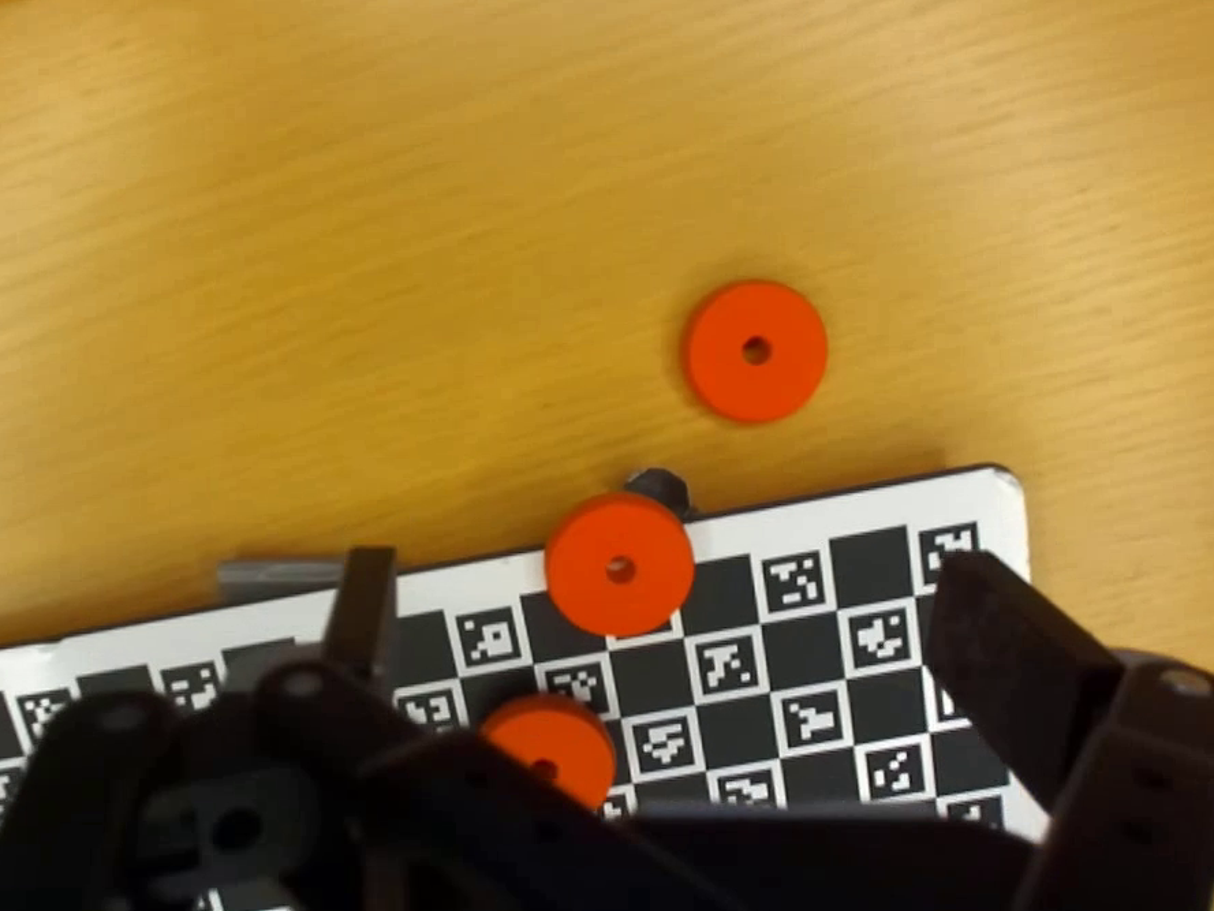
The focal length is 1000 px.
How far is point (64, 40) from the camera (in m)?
0.258
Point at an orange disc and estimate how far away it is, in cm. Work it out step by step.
Location: (755, 353)
Edges: (683, 352), (826, 352)
Apparent size = 826 - 683 = 143 px
Real size: about 3.7 cm
Depth = focal length * real size / apparent size = 1000 * 3.7 / 143 = 25.9 cm
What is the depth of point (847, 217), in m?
0.263
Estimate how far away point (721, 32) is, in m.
0.255
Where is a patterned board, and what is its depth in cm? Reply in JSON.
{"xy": [783, 645], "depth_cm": 26.3}
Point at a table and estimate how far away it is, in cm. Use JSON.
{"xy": [216, 291], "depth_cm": 26.9}
